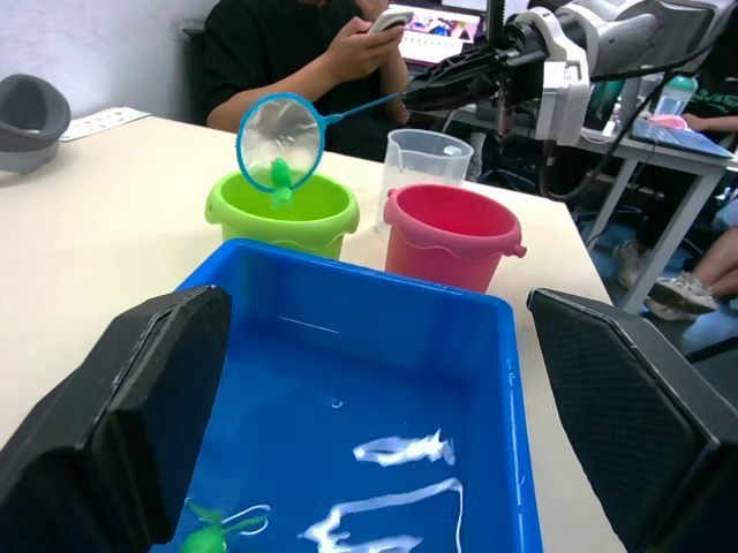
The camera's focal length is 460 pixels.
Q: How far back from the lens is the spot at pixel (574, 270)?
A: I'd say 53.3 cm.
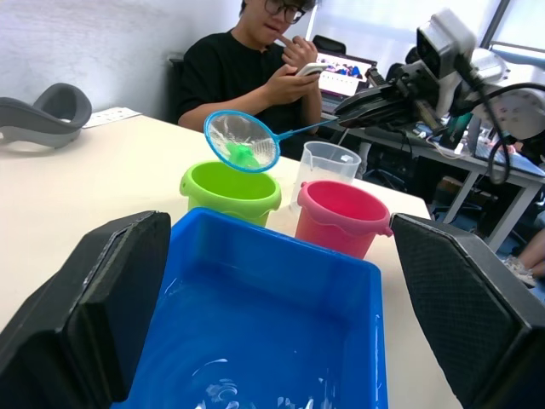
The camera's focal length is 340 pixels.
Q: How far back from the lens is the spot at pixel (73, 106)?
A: I'd say 72.6 cm.
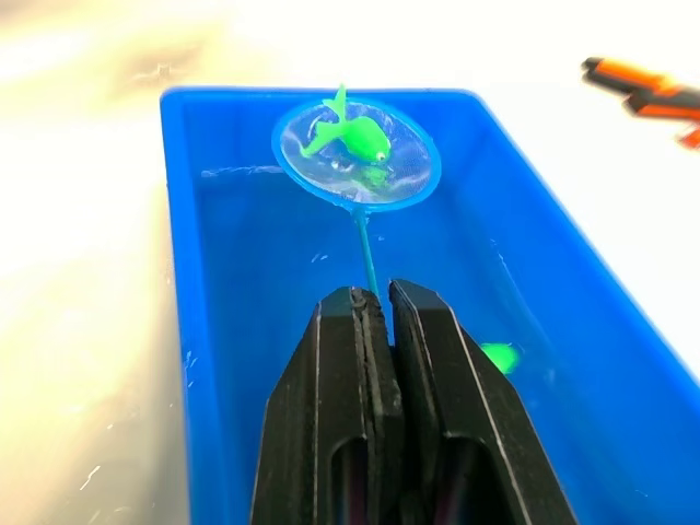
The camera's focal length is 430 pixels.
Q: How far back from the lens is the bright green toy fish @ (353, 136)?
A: I'd say 20.0 cm.
